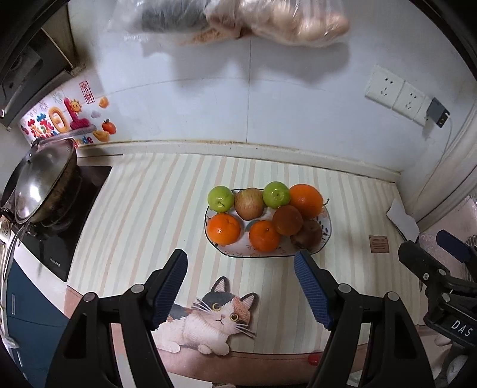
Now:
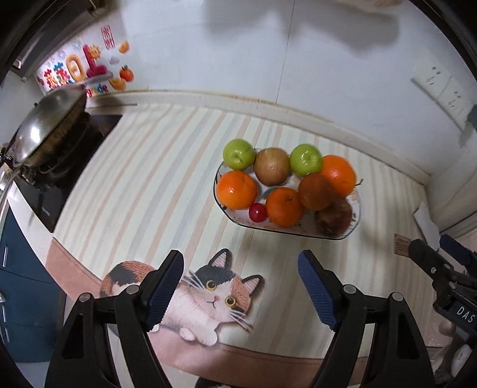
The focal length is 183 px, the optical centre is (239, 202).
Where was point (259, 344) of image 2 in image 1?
[264, 348]
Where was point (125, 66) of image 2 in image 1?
[107, 120]
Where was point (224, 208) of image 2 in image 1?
[216, 245]
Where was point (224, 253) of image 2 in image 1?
[222, 280]
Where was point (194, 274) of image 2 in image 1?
[201, 300]
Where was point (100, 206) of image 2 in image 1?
[109, 255]
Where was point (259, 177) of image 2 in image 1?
[240, 214]
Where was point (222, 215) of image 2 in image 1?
[215, 250]
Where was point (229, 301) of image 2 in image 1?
[233, 317]
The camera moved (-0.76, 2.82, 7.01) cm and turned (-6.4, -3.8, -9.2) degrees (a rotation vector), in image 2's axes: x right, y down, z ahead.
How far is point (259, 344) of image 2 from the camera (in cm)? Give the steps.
Match in image 1: (264, 348)
Lens distortion: too large to triangulate
Estimated depth ≈ 22.2 cm
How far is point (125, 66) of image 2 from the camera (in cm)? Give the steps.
Match in image 1: (107, 120)
Lens distortion: too large to triangulate
Estimated depth ≈ 34.0 cm
